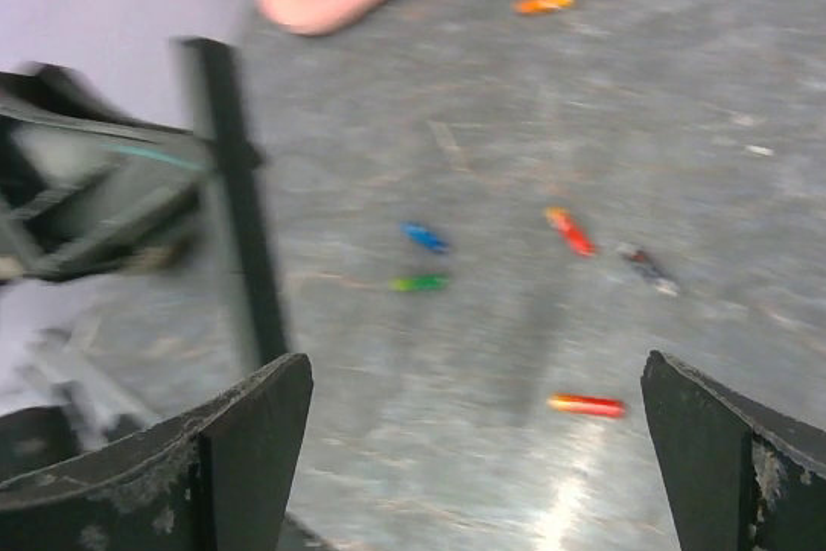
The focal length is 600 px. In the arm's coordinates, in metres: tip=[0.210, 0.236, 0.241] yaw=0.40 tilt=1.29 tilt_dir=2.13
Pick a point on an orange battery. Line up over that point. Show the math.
Orange battery: at (565, 402)
Where the gripper would land: (659, 451)
Gap right in the picture ≈ -0.052 m
Gap up in the picture ≈ 0.032 m
Picture right, in the arm's axes = (cos(yaw), sin(yaw)) = (cos(0.40), sin(0.40)) = (0.921, 0.389)
Picture up, in the arm's axes = (-sin(yaw), cos(yaw)) = (-0.389, 0.921)
Move = gap right × picture right + gap up × picture up = -0.052 × (0.921, 0.389) + 0.032 × (-0.389, 0.921) = (-0.060, 0.009) m
New position = tip + move = (0.210, 0.236) + (-0.060, 0.009) = (0.150, 0.245) m
Distance to move = √((-0.060)² + 0.009²) = 0.061 m
Already lined up (within 0.02 m)? 0.061 ≥ 0.02, so no
